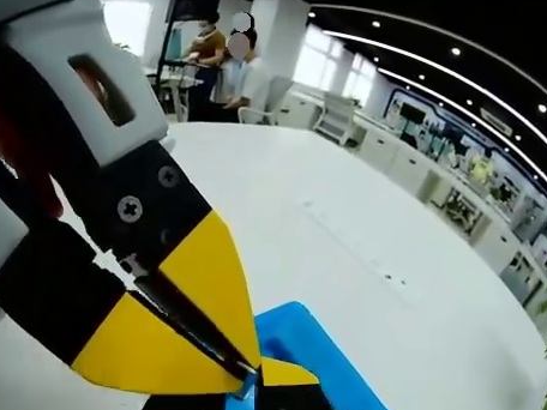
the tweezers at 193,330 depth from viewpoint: 0.06 meters
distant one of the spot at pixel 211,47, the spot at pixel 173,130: the spot at pixel 211,47
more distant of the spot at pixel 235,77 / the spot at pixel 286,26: the spot at pixel 286,26
